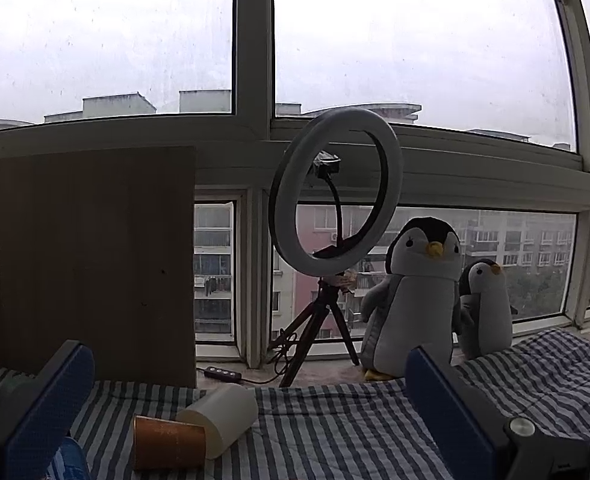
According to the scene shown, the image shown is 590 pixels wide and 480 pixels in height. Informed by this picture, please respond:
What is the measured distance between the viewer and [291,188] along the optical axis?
45.2 centimetres

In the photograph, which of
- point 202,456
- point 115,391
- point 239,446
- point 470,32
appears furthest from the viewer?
point 470,32

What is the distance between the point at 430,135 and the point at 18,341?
901 mm

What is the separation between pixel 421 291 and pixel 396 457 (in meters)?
0.31

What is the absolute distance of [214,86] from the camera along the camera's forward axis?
2.036 ft

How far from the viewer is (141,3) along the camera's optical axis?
56.9cm

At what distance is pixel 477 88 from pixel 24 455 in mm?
916

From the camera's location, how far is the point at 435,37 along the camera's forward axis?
69.2cm

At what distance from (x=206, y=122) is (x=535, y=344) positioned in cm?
76.3

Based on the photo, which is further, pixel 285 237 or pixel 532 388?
pixel 532 388

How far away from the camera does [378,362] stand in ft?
2.12

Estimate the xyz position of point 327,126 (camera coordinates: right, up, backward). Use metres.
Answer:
(0.043, 0.141, -0.451)

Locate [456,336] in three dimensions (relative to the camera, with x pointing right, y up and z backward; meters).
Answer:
(0.341, -0.199, -0.704)

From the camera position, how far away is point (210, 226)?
68.6 cm

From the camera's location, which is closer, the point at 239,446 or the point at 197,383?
the point at 239,446

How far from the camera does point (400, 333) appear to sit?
63.8 cm

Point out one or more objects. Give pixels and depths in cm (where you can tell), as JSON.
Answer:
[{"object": "white cup", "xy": [221, 420], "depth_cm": 40.2}, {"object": "tripod", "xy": [334, 241]}]

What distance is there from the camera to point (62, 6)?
53.8cm
